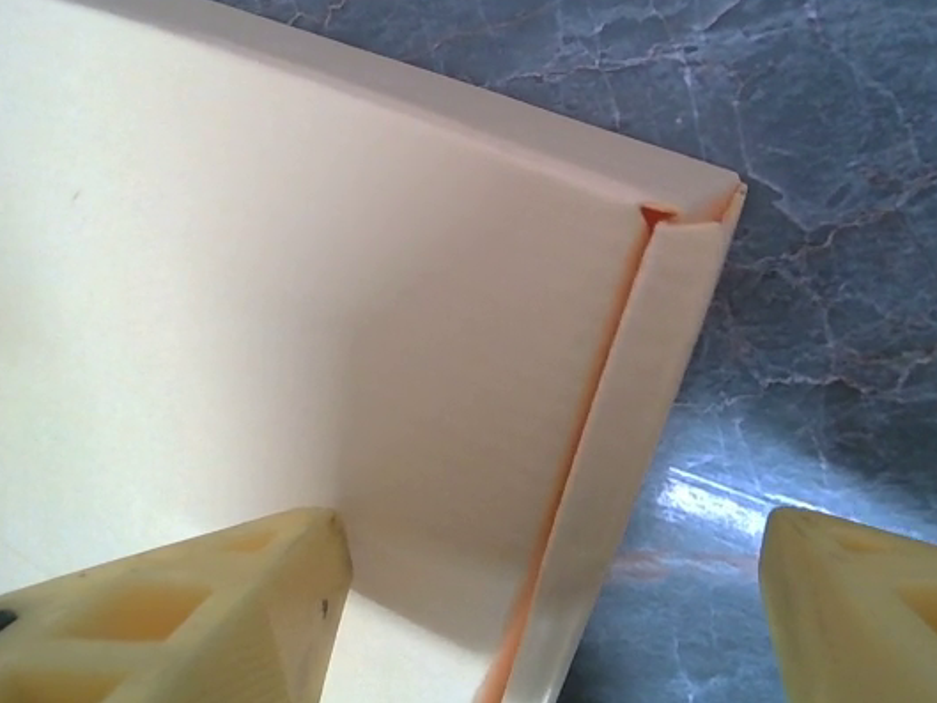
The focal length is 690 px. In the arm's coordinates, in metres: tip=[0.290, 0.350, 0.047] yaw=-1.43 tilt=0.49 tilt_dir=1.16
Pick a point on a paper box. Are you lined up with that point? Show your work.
Paper box: at (296, 268)
Spot straight below the gripper: (551, 539)
Offset right in the picture ≈ -0.029 m
Offset up in the picture ≈ 0.037 m
Picture right, in the arm's axes = (cos(yaw), sin(yaw)) = (cos(-1.43), sin(-1.43)) = (0.140, -0.990)
Picture up, in the arm's axes = (-sin(yaw), cos(yaw)) = (0.990, 0.140)
Move = offset right · picture right + offset up · picture up = -0.029 · (0.140, -0.990) + 0.037 · (0.990, 0.140) = (0.033, 0.034) m
Target = tip + move = (0.290, 0.350) + (0.033, 0.034) = (0.323, 0.384) m
Distance to move = √(0.033² + 0.034²) = 0.047 m
Lined up (within 0.02 m)? 0.047 ≥ 0.02, so no
